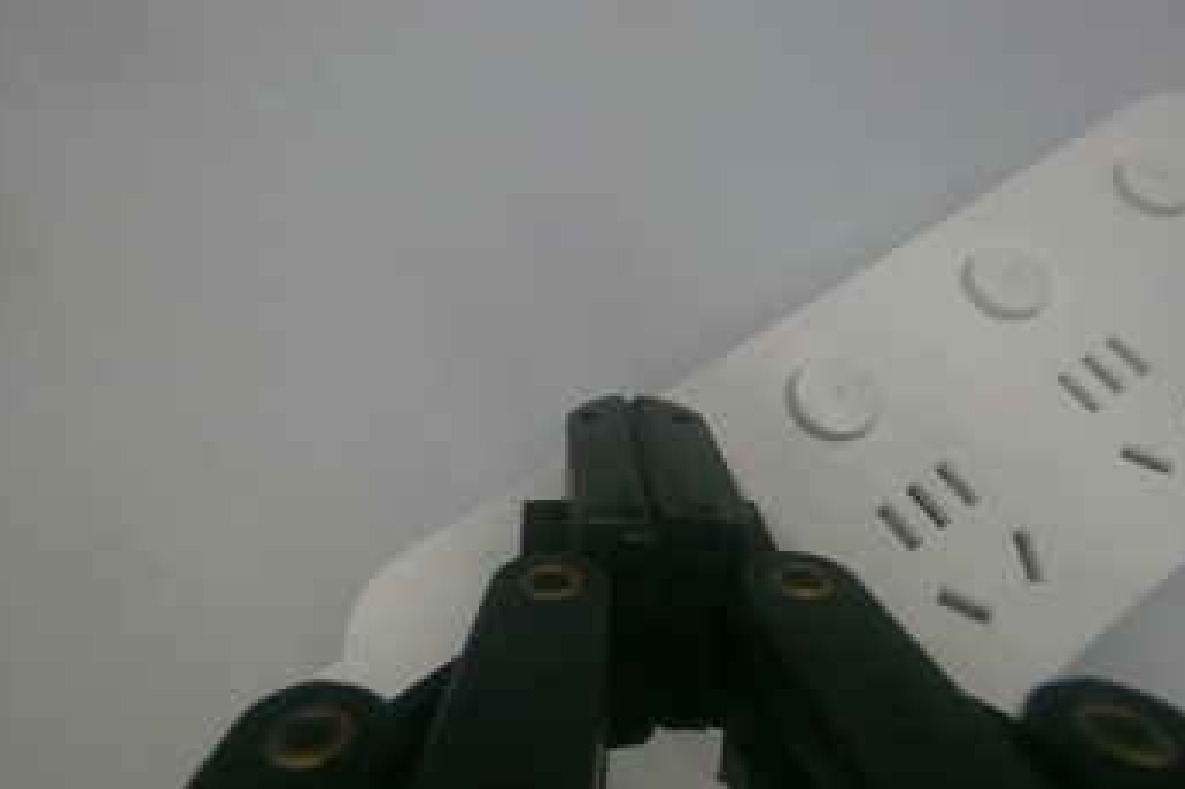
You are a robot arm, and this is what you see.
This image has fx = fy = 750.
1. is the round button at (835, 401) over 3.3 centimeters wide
No
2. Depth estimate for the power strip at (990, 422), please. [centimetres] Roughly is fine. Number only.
12
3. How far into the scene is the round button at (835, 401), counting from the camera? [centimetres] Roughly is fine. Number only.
12
